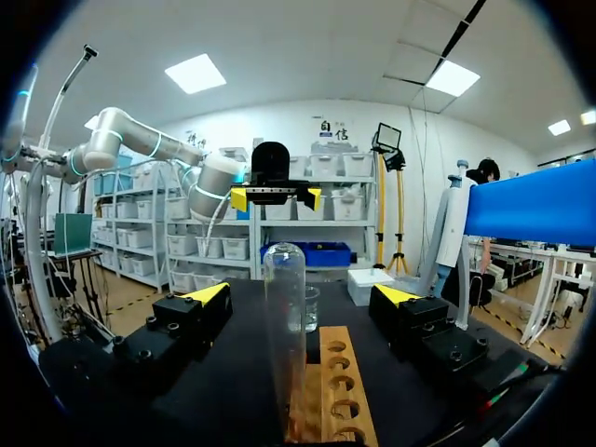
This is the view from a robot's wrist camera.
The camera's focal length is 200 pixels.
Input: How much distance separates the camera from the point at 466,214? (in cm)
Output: The point at 466,214 appears at a camera distance of 19.0 cm.
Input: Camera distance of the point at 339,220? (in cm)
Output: The camera sees the point at 339,220 at a depth of 181.6 cm.
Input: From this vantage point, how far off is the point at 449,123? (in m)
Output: The point at 449,123 appears at a camera distance of 2.204 m.
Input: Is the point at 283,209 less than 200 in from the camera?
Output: yes
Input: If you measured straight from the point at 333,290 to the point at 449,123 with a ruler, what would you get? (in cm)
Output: The segment joining the point at 333,290 and the point at 449,123 has a length of 327.9 cm.
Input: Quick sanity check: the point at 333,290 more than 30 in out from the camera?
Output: no
